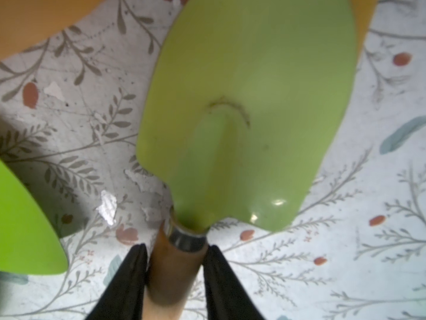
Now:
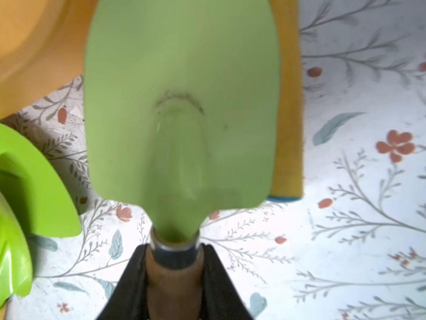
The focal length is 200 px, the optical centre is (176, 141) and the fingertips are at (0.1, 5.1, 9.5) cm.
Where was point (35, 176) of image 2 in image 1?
out of view
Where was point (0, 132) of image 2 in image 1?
out of view
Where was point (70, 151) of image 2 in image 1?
[44, 151]
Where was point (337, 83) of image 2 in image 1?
[424, 77]
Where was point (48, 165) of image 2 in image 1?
[6, 169]
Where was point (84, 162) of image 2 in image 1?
[69, 167]
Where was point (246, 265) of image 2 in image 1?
[276, 288]
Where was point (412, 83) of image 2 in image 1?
out of view
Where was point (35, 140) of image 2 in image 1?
out of view
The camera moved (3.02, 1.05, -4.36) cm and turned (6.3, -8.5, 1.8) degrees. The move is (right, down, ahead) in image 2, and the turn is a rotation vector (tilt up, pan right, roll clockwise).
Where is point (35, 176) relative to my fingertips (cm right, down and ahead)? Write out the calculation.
Same point in image 1: out of view, so can't triangulate
Depth by eye ≈ 14.6 cm
Right of the camera ≈ -10.3 cm
Down from the camera ≈ 2.3 cm
Offset = (right, down, depth) - fingertips = (-10.3, 2.3, 14.6) - (0.1, 5.1, 9.5) = (-10.4, -2.8, 5.1) cm
Between the fingers? no
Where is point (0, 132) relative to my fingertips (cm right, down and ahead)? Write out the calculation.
Same point in image 1: out of view, so can't triangulate
Depth by eye ≈ 14.5 cm
Right of the camera = (x - centre x) * depth / focal length = (0 - 176) * 14.5 / 200 = -12.8 cm
Down from the camera = (y - centre y) * depth / focal length = (132 - 141) * 14.5 / 200 = -0.7 cm
Offset = (right, down, depth) - fingertips = (-12.8, -0.7, 14.5) - (0.1, 5.1, 9.5) = (-12.9, -5.8, 5.0) cm
Between the fingers? no
